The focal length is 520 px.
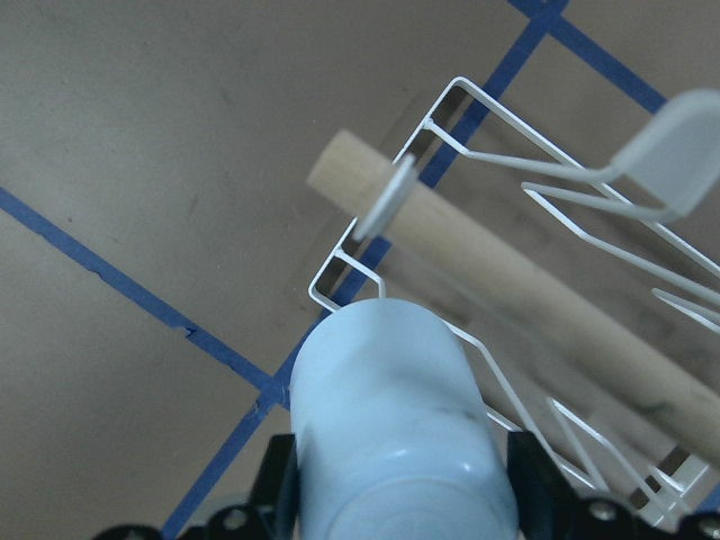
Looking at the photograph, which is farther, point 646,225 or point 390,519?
point 646,225

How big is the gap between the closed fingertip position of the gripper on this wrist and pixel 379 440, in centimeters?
3.1

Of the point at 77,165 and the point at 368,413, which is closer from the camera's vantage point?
the point at 368,413

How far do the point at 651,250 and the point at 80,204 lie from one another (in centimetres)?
30.0

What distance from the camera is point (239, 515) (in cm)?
10.9

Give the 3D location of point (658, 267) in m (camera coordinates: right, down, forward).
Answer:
(0.153, -0.002, 0.269)

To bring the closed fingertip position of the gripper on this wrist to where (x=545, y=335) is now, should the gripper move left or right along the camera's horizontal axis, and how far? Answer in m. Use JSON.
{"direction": "right", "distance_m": 0.025}

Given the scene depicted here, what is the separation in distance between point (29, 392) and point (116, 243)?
0.333ft

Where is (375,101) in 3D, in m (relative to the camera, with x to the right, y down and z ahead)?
(0.006, -0.085, 0.265)

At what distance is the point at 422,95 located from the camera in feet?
0.864

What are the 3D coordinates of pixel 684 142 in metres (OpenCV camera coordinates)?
(0.069, -0.028, 0.112)

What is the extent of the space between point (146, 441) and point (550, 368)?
22.8cm

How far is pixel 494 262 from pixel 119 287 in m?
0.241

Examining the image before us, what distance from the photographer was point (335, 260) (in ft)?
0.904

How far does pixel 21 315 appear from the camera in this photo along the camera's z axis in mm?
288

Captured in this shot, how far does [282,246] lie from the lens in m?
0.277

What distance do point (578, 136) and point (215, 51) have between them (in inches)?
7.41

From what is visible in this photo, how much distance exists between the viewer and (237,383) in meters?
0.289

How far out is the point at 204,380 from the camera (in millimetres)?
290

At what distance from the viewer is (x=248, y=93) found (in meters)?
0.267

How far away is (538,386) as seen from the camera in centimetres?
28.1

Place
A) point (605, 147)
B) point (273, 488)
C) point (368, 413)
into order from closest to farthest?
point (273, 488), point (368, 413), point (605, 147)

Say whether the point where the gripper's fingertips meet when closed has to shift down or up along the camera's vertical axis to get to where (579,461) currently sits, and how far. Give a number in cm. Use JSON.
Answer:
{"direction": "down", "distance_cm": 4.8}

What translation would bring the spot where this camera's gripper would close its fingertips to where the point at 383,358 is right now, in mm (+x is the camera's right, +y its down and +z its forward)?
(-5, -30, 5)

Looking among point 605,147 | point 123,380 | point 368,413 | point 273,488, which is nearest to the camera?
point 273,488

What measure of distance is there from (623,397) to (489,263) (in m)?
0.040

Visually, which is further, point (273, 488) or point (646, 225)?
point (646, 225)
